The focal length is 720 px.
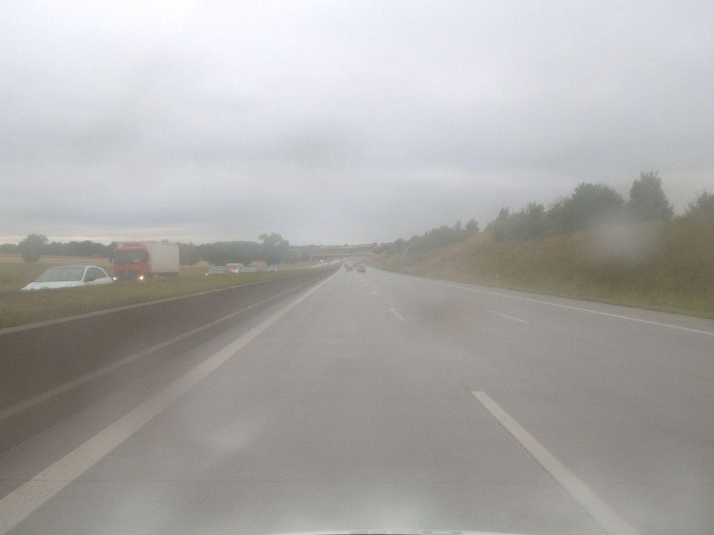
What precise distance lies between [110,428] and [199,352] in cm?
582

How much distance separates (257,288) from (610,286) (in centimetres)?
2665

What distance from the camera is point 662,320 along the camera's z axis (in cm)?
2148

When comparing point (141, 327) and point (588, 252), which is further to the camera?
point (588, 252)

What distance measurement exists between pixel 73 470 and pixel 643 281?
37.9m

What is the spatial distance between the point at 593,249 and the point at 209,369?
176ft

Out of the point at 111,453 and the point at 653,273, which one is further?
the point at 653,273

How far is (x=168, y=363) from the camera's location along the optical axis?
1079cm

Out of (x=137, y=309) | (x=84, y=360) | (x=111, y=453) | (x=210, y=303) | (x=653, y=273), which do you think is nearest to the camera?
(x=111, y=453)

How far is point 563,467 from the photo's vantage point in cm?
557

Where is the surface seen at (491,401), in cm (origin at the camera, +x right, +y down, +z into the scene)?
(153, 146, 821)

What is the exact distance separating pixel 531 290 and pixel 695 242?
10137 millimetres

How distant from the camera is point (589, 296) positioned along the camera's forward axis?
1403 inches

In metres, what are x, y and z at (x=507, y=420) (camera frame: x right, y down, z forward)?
(1.52, 1.48, 7.29)

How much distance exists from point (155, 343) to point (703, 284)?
96.4 feet

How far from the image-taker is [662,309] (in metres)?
26.8

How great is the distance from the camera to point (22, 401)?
6.33 m

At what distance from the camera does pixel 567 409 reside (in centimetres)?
776

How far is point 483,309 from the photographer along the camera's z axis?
25853mm

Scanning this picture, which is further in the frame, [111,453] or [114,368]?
[114,368]

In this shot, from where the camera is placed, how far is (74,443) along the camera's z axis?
6.14 m

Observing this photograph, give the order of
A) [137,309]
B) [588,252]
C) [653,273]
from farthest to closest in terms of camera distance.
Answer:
[588,252]
[653,273]
[137,309]

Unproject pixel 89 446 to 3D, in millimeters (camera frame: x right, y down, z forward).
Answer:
(-2215, 1418, 6009)
